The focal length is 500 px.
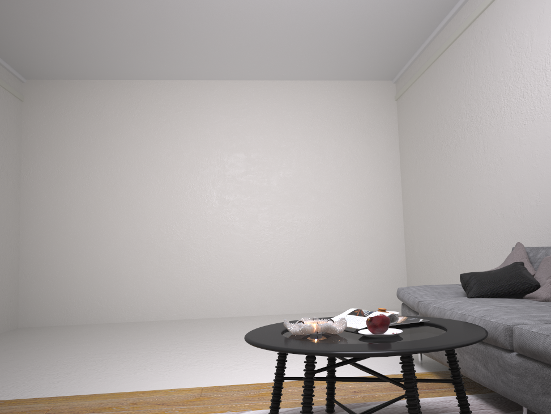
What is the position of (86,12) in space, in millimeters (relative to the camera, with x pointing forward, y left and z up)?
(5021, 1851, 1906)

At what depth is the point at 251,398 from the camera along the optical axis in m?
2.67

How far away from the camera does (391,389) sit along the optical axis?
2723 mm

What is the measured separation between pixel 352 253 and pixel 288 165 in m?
1.49

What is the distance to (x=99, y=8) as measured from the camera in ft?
16.2

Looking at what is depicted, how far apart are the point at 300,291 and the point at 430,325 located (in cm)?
472

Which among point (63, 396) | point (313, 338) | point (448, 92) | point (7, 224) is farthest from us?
point (7, 224)

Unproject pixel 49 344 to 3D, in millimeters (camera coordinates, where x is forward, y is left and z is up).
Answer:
(4961, 2186, -1331)

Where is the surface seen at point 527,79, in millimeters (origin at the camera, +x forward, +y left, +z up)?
(3848, -1972, 1000)

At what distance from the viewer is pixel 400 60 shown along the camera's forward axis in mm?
6389

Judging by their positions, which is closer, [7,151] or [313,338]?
[313,338]

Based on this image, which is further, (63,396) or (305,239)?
(305,239)

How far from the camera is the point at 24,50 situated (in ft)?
19.3

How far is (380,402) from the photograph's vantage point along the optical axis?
245 centimetres

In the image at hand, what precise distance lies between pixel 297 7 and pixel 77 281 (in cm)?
432

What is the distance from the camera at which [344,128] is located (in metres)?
7.01

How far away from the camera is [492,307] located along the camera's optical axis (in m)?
2.48

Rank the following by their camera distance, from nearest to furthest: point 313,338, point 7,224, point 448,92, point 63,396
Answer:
point 313,338 → point 63,396 → point 448,92 → point 7,224

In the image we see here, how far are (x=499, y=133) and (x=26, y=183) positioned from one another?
18.7ft

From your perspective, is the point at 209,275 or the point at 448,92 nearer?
the point at 448,92

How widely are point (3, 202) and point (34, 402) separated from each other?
4014mm

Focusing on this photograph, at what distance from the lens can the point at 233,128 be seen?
22.7 feet

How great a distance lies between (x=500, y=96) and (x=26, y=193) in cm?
573
